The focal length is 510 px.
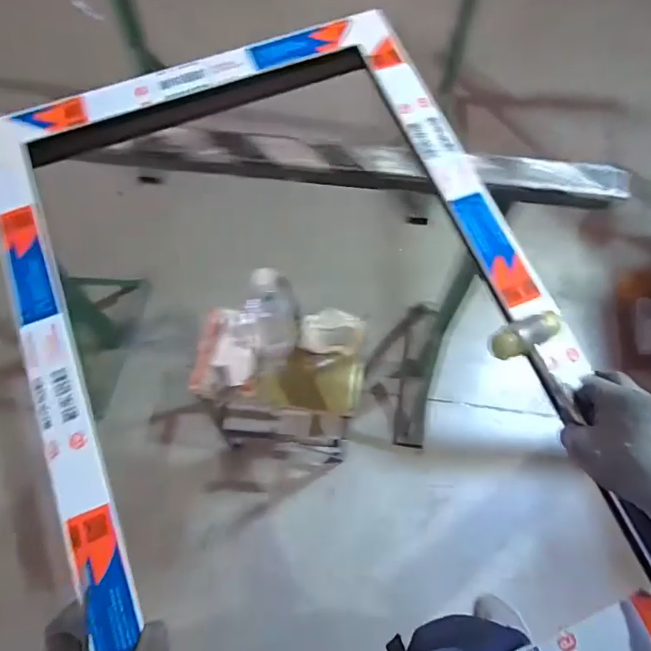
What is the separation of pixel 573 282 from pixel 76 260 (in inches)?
64.44

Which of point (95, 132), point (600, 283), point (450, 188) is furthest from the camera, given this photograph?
point (600, 283)

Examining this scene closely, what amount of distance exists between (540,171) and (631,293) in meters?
1.175

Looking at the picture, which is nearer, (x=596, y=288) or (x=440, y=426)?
(x=440, y=426)

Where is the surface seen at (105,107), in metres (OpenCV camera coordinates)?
(-0.280, -0.275, 0.696)

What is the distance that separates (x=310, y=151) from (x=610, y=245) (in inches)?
54.53

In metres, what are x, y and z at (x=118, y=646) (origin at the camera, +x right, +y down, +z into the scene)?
(-0.187, 0.294, 0.441)

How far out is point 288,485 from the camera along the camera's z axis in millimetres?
1514

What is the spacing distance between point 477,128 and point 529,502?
1513mm

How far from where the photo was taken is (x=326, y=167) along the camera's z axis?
0.851 m

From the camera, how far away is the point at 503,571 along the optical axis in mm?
1397

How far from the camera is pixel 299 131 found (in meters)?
1.681

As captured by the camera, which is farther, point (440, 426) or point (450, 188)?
point (440, 426)

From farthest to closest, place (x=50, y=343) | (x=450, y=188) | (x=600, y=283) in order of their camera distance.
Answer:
(x=600, y=283) > (x=450, y=188) > (x=50, y=343)

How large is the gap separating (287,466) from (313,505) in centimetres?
14.4

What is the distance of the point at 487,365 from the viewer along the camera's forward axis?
1598 mm

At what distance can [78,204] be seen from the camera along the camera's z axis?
1.397 metres

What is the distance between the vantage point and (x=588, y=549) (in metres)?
1.342

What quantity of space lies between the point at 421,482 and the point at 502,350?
3.658ft

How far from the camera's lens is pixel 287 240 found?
1593 millimetres

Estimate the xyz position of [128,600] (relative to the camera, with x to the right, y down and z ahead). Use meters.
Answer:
(-0.185, 0.262, 0.463)

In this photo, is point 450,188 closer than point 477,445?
Yes

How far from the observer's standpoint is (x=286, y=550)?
1.470 m
